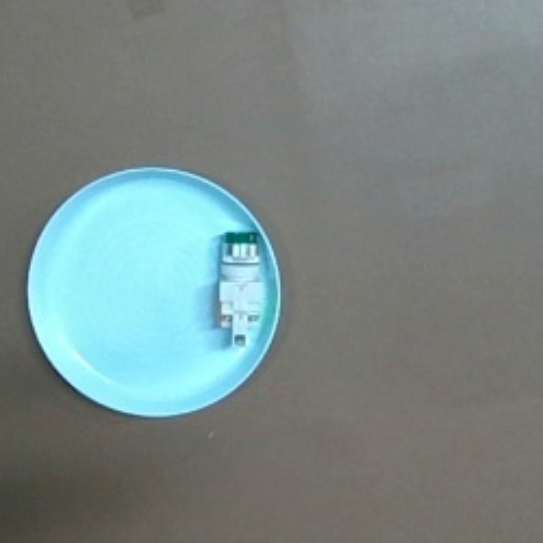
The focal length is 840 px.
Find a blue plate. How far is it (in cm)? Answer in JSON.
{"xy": [122, 268], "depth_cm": 62.7}
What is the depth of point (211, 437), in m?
0.65
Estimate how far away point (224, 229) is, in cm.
62.2
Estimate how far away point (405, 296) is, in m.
0.63
